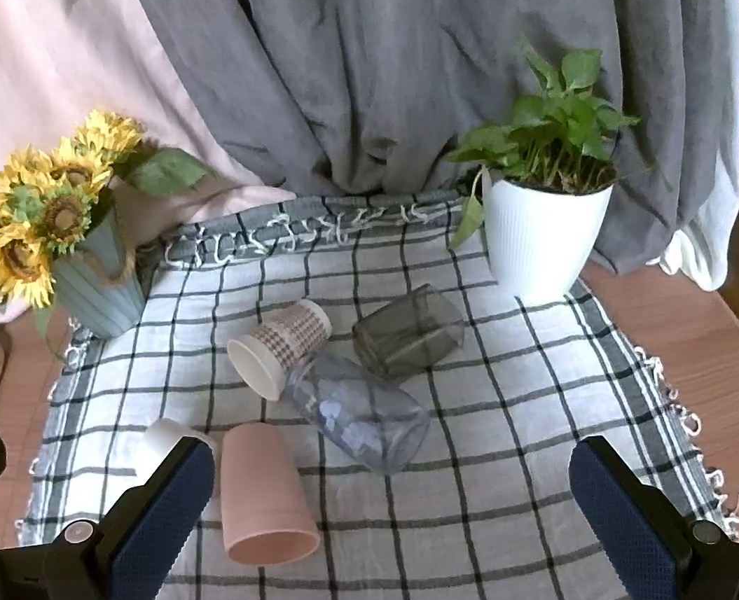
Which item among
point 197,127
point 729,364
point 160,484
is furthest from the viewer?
point 197,127

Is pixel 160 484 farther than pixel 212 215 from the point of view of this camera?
No

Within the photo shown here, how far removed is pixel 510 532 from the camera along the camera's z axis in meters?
0.298

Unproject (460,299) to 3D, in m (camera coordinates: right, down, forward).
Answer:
(0.105, -0.001, 0.489)

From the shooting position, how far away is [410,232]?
1.902 feet

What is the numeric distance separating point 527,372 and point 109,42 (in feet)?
2.017

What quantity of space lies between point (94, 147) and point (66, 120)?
12.9cm

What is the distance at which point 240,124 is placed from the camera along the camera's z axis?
21.14 inches

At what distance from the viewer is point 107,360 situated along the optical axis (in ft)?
1.601

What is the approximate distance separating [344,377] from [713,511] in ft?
1.189

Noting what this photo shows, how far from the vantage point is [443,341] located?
1.350ft

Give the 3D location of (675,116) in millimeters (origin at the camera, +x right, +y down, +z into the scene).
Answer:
(306, -190, 326)

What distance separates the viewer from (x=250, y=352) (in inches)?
15.25

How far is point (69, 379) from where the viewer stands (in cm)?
47.1

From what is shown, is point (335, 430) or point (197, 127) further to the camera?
point (197, 127)

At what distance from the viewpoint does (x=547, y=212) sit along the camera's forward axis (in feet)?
1.224

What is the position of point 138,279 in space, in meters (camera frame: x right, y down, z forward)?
(-0.340, -0.032, 0.570)

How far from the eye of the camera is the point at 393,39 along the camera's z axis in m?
0.378

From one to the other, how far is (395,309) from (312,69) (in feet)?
0.950

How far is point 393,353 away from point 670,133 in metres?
0.368

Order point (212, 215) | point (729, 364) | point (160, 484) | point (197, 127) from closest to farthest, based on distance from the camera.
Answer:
point (160, 484), point (729, 364), point (197, 127), point (212, 215)

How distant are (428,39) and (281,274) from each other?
34.0 centimetres

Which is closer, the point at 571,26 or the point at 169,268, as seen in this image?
the point at 571,26
